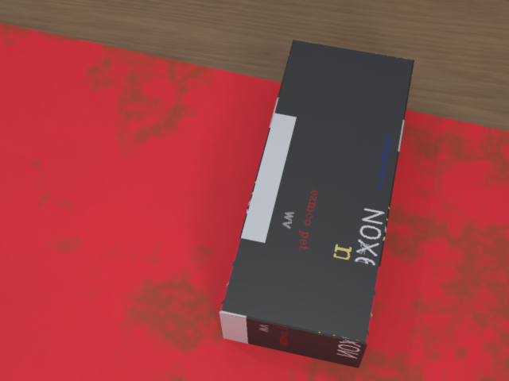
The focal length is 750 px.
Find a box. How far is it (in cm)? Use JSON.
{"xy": [320, 206], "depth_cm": 36.5}
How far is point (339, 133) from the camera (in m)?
0.386
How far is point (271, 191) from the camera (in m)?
0.370
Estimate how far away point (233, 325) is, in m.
0.352
